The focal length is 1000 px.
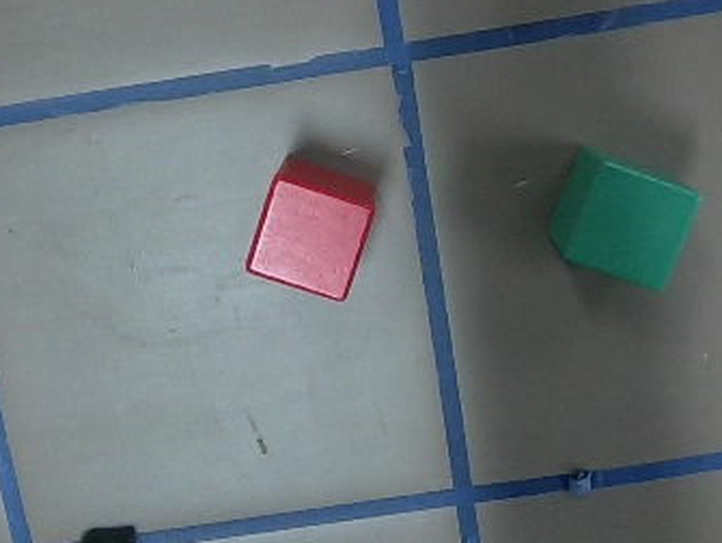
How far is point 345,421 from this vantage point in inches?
21.13

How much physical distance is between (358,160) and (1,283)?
0.640 ft

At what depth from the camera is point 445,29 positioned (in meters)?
0.479

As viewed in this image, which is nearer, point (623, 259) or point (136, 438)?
point (623, 259)

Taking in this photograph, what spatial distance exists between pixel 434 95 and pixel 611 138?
9.1 cm

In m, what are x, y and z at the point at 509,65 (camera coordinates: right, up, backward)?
(0.073, 0.101, -0.484)

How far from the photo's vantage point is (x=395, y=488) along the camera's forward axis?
0.547m

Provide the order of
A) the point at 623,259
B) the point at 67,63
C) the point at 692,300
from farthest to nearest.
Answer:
1. the point at 692,300
2. the point at 67,63
3. the point at 623,259

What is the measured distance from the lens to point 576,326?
0.521m

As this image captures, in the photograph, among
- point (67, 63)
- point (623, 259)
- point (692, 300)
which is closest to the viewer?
point (623, 259)

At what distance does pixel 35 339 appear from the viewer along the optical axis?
52.5cm

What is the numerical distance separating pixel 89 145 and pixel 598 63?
0.255 metres

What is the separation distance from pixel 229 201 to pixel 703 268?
0.799 ft

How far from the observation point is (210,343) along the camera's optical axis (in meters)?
0.526

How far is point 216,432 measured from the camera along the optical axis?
53.9cm

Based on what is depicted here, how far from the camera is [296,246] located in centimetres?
45.9

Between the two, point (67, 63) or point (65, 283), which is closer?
point (67, 63)

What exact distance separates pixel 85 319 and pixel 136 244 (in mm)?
50

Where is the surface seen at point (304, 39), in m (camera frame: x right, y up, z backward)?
(-0.027, 0.113, -0.481)

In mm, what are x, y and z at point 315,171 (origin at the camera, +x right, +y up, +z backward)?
(-22, 49, -485)

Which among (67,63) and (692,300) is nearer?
(67,63)

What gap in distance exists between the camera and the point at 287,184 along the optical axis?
0.452 meters

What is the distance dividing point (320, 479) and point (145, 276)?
0.470 feet
